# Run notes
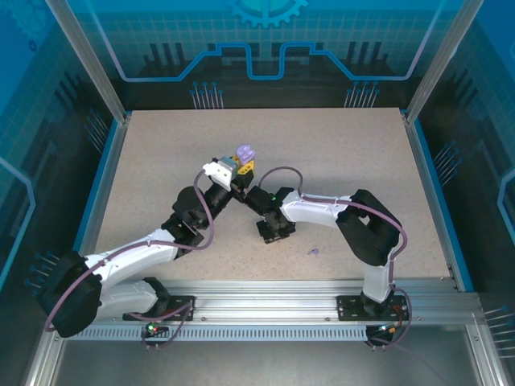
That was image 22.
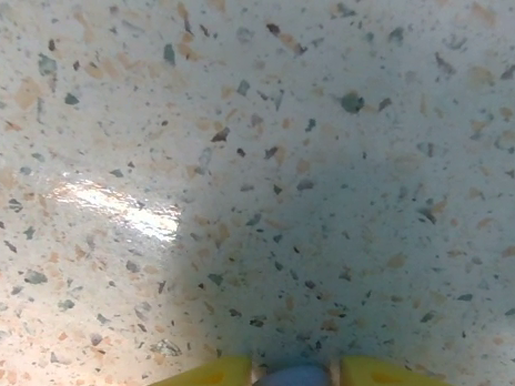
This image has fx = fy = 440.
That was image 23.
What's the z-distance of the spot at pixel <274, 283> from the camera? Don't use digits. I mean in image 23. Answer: eight centimetres
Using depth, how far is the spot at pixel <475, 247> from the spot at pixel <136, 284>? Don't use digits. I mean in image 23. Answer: seven centimetres
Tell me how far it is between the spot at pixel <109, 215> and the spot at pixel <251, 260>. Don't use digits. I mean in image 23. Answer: three centimetres
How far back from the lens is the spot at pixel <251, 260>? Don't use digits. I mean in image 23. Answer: eight centimetres
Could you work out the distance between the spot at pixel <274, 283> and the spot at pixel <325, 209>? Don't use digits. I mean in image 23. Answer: two centimetres
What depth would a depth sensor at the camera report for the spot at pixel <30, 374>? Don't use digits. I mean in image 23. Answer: ten centimetres
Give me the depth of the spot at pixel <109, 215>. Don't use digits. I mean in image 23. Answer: eight centimetres
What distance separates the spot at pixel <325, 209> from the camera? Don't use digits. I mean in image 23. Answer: eight centimetres
